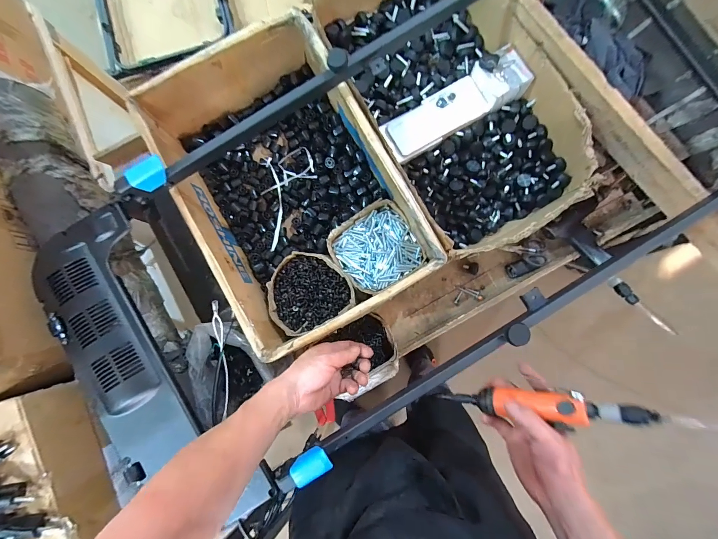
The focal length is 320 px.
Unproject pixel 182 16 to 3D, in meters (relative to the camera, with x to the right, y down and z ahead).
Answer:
(-0.742, -1.059, 1.353)

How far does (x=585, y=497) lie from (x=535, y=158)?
578mm

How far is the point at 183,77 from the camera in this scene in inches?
22.50

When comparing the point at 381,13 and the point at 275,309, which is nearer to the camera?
the point at 275,309

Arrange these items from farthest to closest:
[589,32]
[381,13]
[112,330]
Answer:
[381,13] > [589,32] > [112,330]

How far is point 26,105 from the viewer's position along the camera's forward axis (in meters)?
0.577

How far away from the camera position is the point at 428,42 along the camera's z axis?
0.693 m

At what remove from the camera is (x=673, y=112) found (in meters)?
0.546

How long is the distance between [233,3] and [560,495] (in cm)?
180.2

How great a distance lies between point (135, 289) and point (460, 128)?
670 millimetres

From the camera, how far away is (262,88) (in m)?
0.680

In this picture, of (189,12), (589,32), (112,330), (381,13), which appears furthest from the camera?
(189,12)

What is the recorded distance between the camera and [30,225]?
537 mm

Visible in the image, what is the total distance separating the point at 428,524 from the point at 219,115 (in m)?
0.791

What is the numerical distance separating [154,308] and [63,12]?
1703mm

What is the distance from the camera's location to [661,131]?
1.803ft

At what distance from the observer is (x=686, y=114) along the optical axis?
21.25 inches

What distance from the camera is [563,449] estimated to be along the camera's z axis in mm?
404

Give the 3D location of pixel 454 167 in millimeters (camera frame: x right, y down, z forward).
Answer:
(196, -209, 663)

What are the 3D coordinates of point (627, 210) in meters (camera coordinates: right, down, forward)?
(0.618, -0.136, 0.743)

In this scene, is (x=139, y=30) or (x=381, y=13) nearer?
(x=381, y=13)

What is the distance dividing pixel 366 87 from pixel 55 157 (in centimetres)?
57.7

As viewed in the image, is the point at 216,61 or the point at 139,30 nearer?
the point at 216,61
